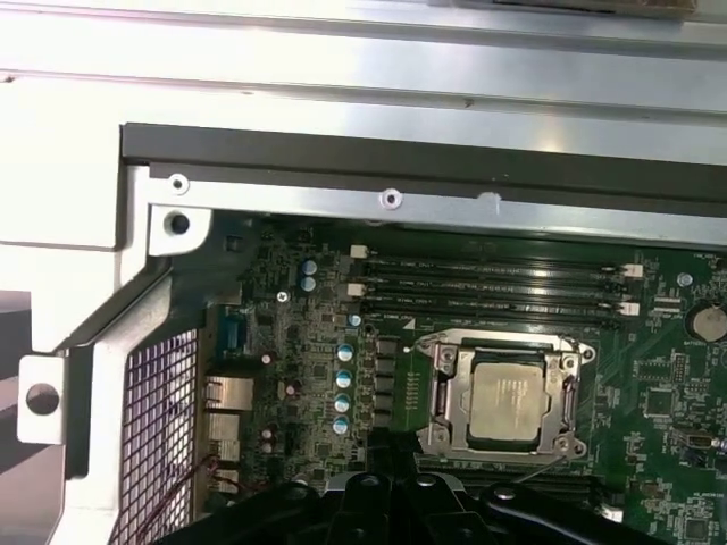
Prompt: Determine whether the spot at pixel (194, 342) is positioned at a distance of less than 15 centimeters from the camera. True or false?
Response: False

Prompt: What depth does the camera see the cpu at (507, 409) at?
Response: Close to 25.4 centimeters.

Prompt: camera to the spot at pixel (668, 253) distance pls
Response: Approximately 25.9 centimeters.

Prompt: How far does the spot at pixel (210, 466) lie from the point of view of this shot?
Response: 24.7 centimeters.

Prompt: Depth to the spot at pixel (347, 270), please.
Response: Around 25.8 centimeters.

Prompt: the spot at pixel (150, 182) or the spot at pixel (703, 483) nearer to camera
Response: The spot at pixel (150, 182) is closer.

